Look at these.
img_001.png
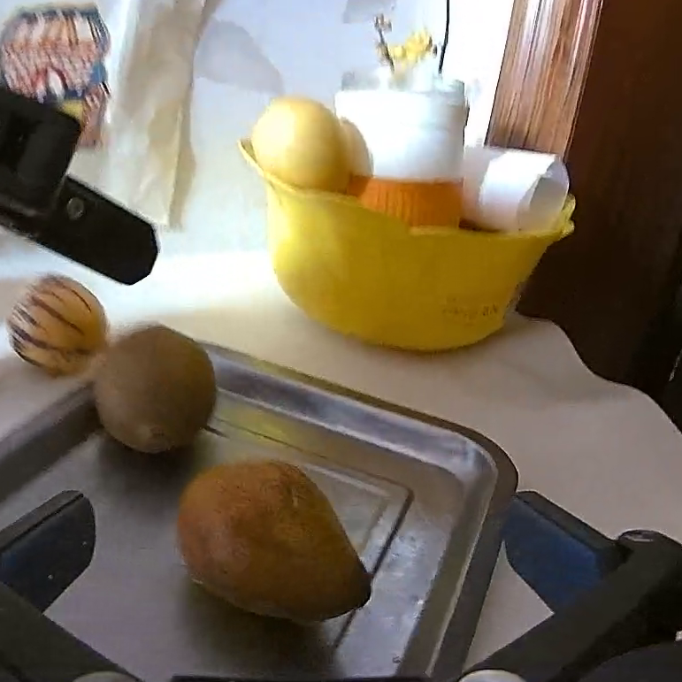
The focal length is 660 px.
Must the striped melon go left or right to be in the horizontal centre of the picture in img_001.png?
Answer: right
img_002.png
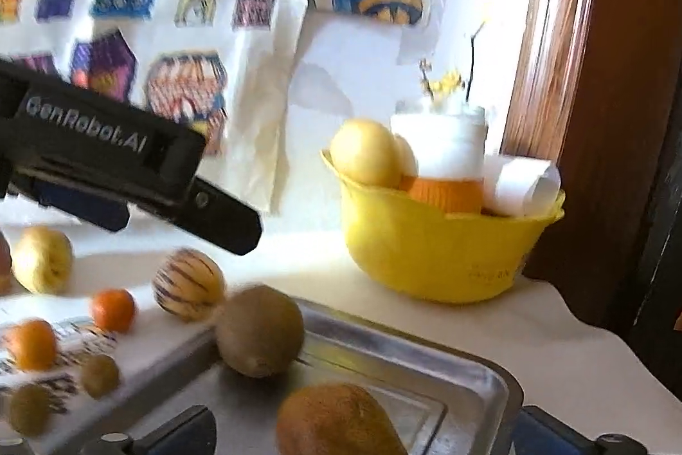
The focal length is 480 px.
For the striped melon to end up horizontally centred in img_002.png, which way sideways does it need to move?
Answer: right
